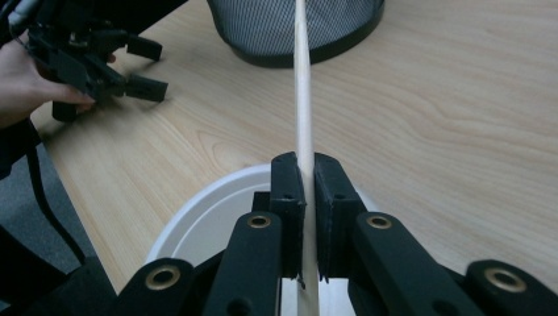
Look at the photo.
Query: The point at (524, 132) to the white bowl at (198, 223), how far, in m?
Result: 0.220m
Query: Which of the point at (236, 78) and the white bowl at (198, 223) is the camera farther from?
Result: the point at (236, 78)
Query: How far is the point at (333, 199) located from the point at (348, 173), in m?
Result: 0.136m
